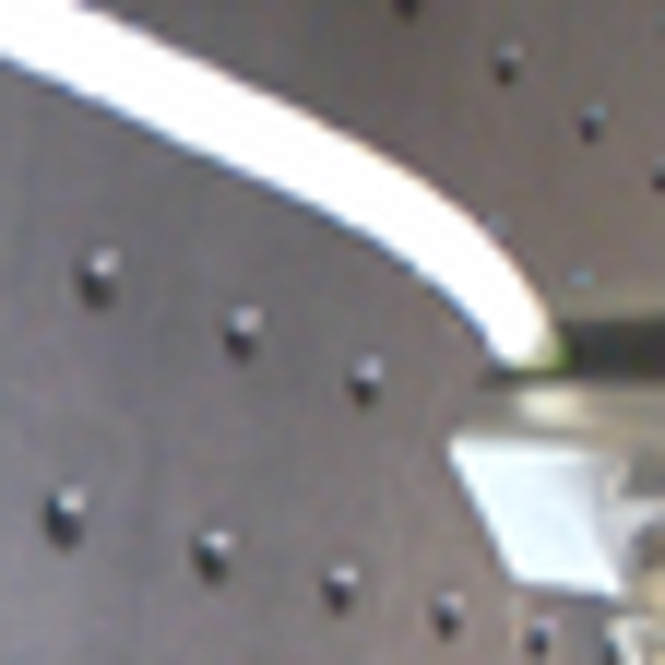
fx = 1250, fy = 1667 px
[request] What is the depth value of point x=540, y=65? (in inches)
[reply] I'd say 9.1 inches.
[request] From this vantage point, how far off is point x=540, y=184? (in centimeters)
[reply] It's about 23.0 centimeters away.
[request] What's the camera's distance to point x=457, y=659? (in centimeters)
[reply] 21.1 centimeters.
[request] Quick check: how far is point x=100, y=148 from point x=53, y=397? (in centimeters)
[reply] Close to 2.7 centimeters.
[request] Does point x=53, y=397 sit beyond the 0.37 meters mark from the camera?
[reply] No.
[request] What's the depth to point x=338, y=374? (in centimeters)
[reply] About 19.6 centimeters.
